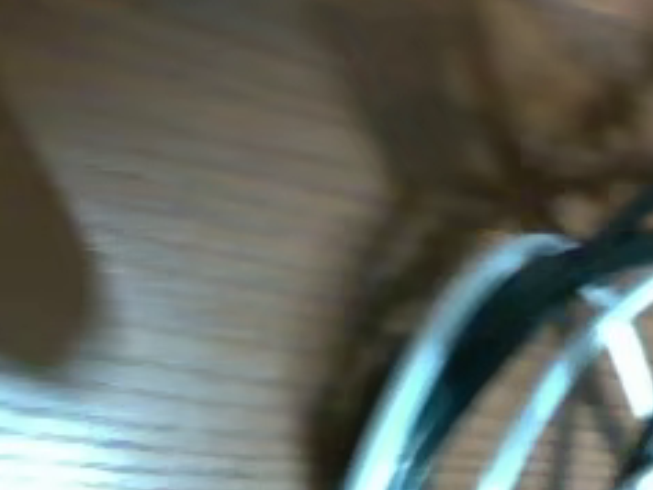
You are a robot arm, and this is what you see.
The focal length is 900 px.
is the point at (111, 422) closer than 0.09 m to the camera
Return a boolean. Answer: false
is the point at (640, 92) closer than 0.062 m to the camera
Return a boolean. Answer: false
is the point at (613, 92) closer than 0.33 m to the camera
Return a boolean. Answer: true
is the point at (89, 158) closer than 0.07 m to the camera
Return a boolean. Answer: false
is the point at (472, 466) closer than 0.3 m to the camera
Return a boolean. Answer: true
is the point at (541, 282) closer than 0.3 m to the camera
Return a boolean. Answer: true
